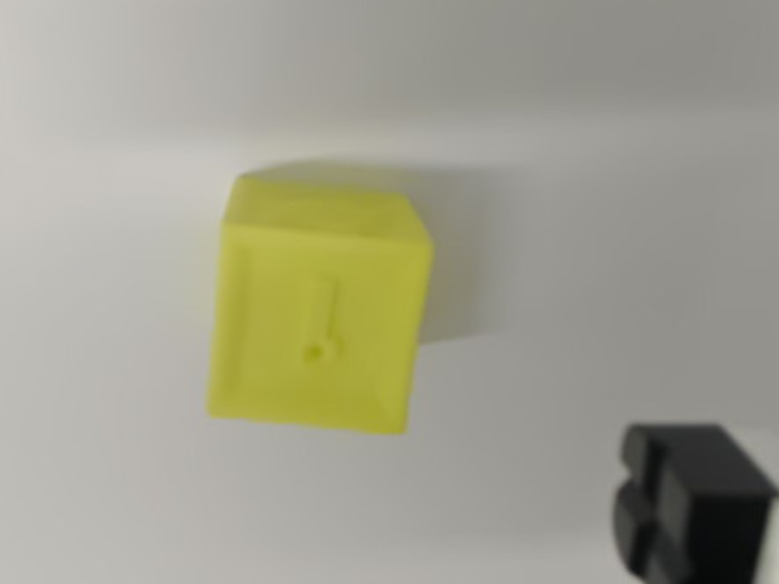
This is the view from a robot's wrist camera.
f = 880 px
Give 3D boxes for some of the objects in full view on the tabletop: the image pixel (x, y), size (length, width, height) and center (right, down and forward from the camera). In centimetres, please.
1. yellow cube: [323, 288]; [5.6, 5.3, 5.0]; [-2.2, 0.0, 25.3] cm

